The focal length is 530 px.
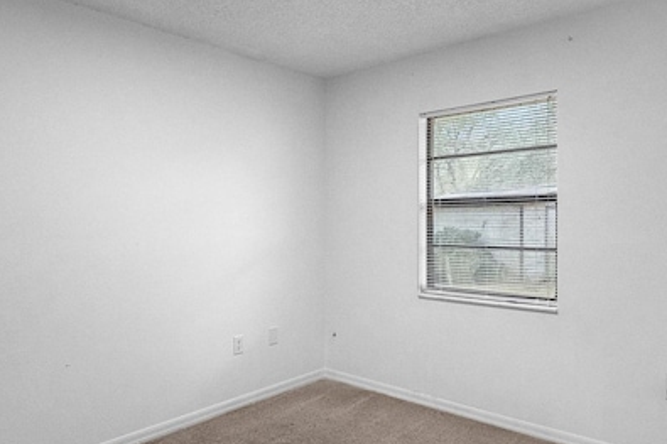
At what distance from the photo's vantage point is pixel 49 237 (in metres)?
2.74

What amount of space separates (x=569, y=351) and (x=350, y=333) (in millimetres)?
1678

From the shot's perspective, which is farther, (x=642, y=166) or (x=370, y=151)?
(x=370, y=151)

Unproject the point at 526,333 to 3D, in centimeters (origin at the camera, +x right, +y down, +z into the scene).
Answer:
(117, 68, 323)

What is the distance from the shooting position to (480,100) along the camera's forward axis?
3.44 m

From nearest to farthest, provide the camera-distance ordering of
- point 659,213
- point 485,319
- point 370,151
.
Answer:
1. point 659,213
2. point 485,319
3. point 370,151

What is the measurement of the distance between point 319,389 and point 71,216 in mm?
2210

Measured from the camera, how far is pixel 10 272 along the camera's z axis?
261 cm

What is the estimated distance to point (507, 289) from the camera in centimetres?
341

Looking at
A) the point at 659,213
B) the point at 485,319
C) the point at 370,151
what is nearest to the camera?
the point at 659,213

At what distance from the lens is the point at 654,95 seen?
9.03 feet

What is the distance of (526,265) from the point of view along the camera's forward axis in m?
3.32

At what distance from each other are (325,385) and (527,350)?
1.62 meters

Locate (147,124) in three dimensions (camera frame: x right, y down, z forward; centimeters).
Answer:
(-112, -59, 317)

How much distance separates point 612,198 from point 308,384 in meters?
2.56

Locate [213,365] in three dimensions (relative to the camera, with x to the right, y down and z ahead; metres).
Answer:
(-0.80, 0.96, 3.53)

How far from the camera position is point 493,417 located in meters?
3.36

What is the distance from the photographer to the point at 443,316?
365cm

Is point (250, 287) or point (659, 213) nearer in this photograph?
point (659, 213)

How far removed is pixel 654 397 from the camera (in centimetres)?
275

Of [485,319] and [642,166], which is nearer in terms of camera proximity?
[642,166]

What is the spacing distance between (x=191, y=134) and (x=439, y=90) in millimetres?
1700

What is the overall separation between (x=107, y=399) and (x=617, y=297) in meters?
2.87
